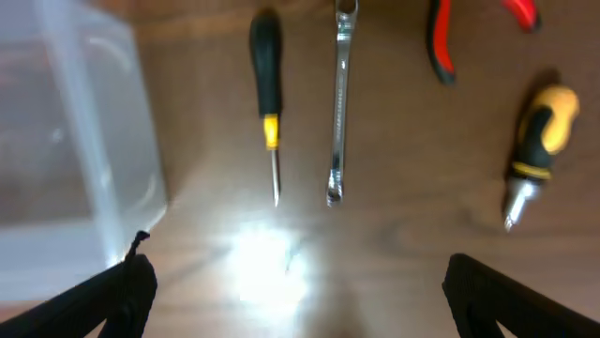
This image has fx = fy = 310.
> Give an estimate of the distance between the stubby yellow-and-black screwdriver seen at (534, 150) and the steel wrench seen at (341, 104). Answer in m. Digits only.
0.154
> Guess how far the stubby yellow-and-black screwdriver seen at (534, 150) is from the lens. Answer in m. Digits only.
0.234
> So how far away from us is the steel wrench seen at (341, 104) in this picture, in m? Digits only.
0.252
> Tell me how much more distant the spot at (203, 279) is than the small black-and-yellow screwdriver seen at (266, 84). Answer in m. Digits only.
0.052
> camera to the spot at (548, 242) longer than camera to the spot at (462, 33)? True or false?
True.
